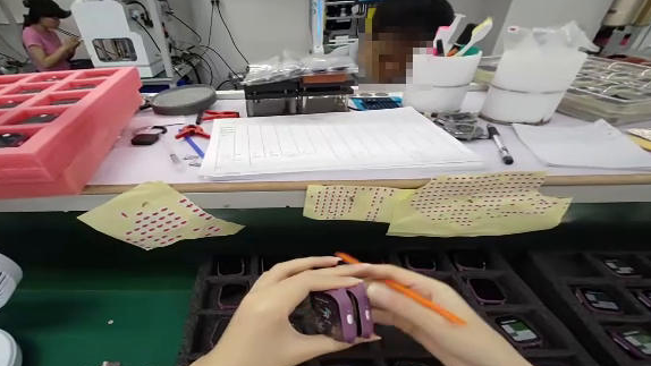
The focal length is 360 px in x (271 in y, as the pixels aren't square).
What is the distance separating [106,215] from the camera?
0.386 m

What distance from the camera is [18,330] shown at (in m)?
0.406

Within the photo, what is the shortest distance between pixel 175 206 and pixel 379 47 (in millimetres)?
878

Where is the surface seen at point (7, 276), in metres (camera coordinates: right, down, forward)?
(-0.368, 0.143, 0.357)

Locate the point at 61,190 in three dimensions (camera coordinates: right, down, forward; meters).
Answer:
(-0.263, 0.009, 0.323)

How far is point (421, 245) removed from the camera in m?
0.593

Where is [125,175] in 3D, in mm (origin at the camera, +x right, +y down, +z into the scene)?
(-223, -12, 374)

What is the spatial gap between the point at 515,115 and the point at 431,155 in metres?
0.186

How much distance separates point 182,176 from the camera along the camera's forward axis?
37.9 centimetres

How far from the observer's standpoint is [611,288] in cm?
52.6

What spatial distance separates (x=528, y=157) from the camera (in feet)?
1.431

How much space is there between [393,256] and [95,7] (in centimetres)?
241.5

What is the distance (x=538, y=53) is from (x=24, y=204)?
658 millimetres

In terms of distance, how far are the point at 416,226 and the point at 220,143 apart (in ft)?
0.883

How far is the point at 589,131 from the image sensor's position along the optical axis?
1.652 feet

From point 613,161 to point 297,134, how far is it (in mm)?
340

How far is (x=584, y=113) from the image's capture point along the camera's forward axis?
1.916 feet

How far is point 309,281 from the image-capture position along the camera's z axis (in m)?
0.250
